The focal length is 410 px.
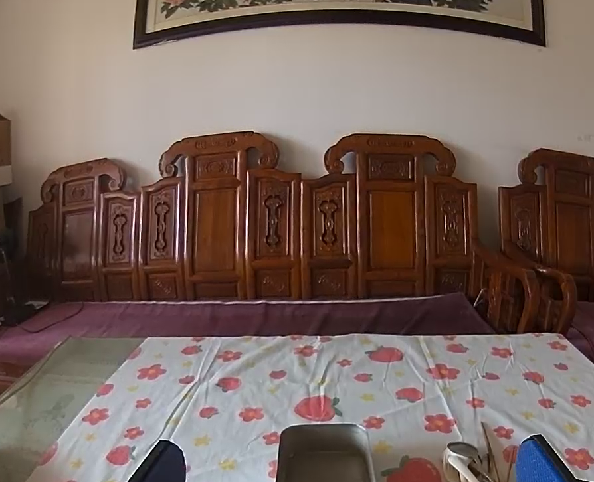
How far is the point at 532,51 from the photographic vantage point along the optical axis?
1457 millimetres

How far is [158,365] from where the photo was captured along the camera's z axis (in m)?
0.848

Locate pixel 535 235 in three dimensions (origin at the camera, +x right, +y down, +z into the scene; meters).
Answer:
(0.981, -0.062, 1.501)

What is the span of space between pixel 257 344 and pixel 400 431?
1.455ft

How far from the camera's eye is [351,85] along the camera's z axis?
5.233ft

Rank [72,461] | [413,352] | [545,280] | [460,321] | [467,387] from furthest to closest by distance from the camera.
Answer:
[460,321] → [545,280] → [413,352] → [467,387] → [72,461]

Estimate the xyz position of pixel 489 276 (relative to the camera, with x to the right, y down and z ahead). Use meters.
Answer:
(0.675, 0.107, 1.329)

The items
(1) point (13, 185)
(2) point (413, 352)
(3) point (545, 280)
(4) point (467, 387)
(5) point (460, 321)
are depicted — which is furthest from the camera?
(1) point (13, 185)

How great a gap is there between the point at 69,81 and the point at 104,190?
645 millimetres

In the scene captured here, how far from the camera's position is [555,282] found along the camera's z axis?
1.066 metres

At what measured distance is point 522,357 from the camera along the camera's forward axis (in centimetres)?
78.8

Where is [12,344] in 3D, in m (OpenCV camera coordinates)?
(-1.090, 0.316, 1.241)

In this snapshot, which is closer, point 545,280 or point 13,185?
point 545,280

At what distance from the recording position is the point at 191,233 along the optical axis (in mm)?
1675

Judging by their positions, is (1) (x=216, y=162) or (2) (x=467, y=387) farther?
(1) (x=216, y=162)

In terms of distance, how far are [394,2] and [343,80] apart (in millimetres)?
424

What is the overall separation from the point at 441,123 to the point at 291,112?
2.000ft

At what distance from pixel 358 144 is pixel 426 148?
268 mm

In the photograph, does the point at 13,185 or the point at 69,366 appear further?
the point at 13,185

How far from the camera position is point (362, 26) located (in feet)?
5.079

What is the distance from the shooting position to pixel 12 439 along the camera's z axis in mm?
565

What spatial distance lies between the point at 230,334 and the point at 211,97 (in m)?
1.014

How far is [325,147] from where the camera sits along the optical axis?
1.648 m
